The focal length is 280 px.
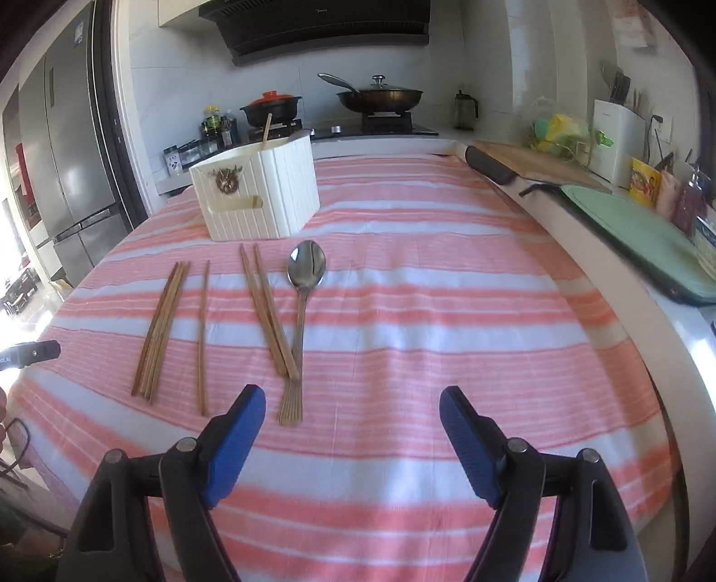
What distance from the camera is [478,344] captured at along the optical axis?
7.92 inches

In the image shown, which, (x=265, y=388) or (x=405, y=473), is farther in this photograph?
(x=265, y=388)

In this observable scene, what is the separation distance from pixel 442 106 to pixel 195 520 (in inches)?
58.10

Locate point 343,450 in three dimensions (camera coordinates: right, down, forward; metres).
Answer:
(-0.008, 0.093, 0.145)

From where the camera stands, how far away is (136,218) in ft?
2.572

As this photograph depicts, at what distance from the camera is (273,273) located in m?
0.302

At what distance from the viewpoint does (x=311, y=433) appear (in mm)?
155

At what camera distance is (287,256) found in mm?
327

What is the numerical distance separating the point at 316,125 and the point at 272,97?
1.162ft

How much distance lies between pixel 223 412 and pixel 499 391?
0.195 m

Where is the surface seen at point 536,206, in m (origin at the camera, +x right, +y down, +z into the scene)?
(0.268, -0.132, 0.345)

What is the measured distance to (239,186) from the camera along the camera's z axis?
322mm

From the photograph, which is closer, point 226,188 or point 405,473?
point 405,473

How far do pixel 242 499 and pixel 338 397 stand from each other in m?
0.093

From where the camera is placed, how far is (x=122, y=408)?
0.530 ft

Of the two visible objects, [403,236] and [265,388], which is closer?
[265,388]

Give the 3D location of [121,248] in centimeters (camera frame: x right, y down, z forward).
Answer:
(-52.1, -10.8, 44.8)

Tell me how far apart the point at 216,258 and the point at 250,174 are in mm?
121

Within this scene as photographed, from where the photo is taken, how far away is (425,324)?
0.222 meters

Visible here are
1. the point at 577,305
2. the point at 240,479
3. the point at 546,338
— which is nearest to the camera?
the point at 240,479

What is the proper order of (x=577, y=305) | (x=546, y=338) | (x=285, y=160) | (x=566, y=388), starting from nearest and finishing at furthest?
(x=566, y=388)
(x=546, y=338)
(x=577, y=305)
(x=285, y=160)

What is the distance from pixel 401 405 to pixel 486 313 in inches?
4.66

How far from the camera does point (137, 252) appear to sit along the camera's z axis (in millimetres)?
414
